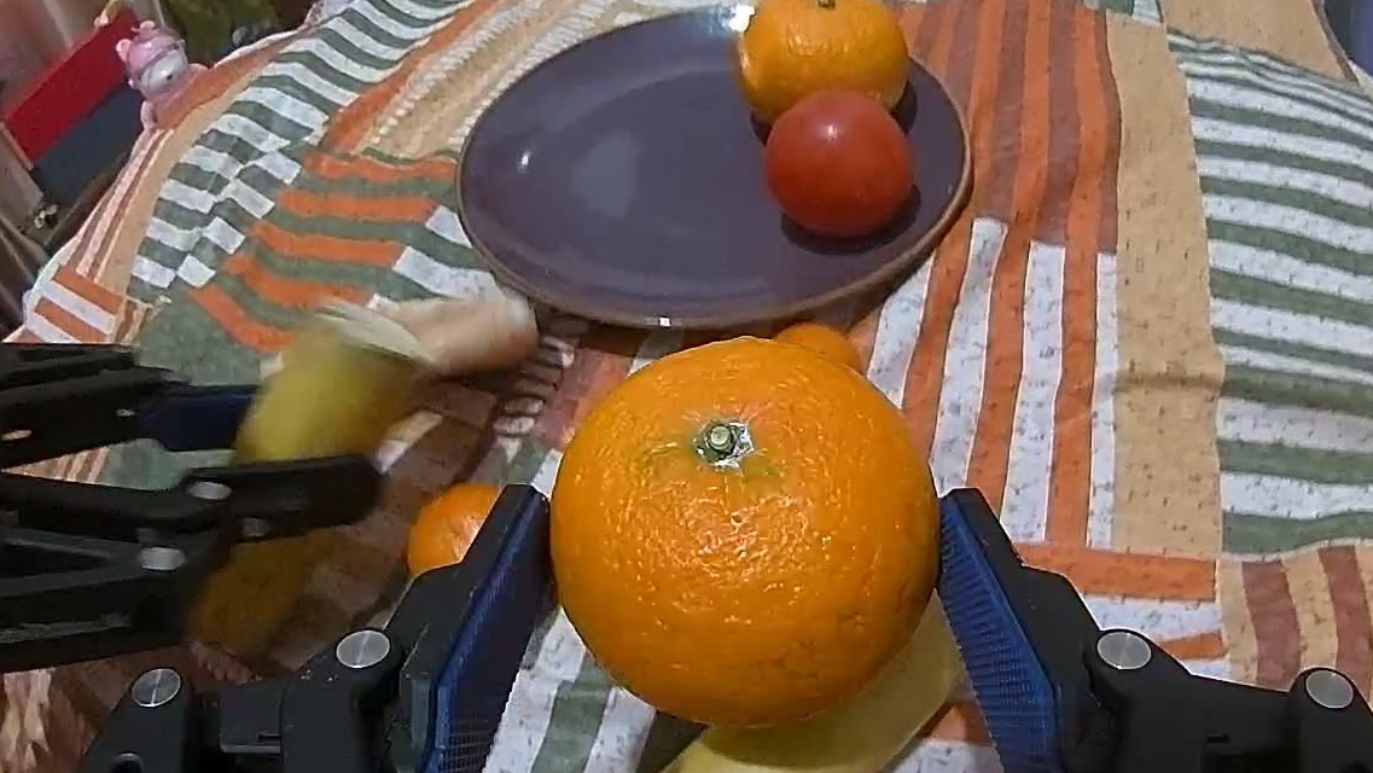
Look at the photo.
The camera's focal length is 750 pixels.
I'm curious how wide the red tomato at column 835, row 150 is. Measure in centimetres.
4.6 centimetres
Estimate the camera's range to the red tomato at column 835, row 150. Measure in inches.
8.9 inches
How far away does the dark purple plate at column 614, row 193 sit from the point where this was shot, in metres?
0.278 metres
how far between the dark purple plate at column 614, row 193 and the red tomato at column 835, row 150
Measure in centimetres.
9.3 centimetres
